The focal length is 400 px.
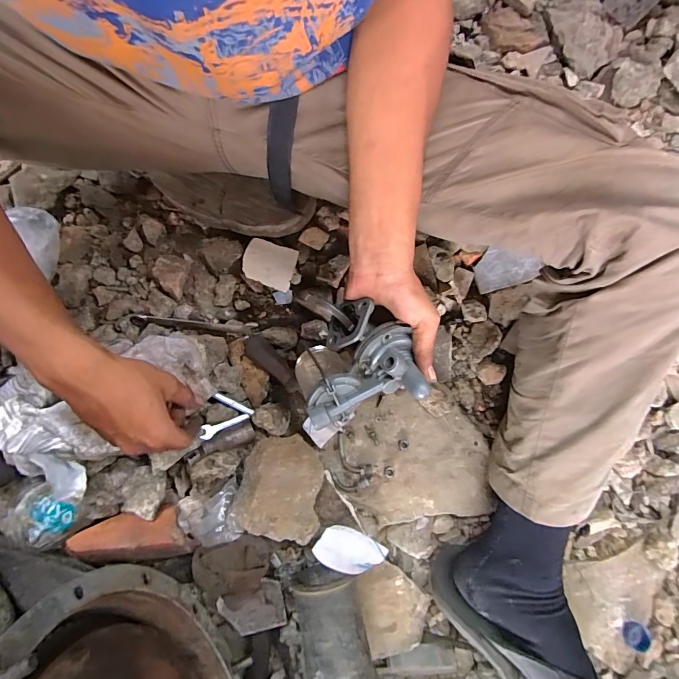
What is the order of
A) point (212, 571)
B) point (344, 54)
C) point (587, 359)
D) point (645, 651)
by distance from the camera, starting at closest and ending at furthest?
point (344, 54) < point (587, 359) < point (212, 571) < point (645, 651)

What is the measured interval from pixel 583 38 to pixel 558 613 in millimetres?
770

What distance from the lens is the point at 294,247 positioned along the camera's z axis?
558mm

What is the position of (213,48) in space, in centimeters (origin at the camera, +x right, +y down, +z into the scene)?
(-8.5, -19.8, 25.5)

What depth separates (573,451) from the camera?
1.328ft

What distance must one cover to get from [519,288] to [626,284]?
0.714 ft

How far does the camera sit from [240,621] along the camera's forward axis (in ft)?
1.59

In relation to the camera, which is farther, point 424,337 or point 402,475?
point 402,475

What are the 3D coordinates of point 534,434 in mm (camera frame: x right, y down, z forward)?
(203, 96, 419)

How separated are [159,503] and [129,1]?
0.48 metres

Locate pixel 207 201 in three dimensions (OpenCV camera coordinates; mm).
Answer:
(-170, -180, 499)

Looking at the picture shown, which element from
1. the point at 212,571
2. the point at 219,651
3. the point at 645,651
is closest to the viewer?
the point at 219,651

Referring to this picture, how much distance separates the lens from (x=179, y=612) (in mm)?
404

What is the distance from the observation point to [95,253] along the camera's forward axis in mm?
542

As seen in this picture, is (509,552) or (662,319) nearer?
(662,319)

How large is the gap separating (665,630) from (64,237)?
931 mm

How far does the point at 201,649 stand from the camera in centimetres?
41.9

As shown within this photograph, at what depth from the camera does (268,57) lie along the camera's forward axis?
270mm

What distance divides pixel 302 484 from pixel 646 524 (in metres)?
0.46

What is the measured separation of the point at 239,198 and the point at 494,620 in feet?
1.91

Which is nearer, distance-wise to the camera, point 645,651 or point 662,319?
point 662,319

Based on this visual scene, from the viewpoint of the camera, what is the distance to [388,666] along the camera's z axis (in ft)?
1.66

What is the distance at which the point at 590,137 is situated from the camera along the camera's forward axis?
30.9cm
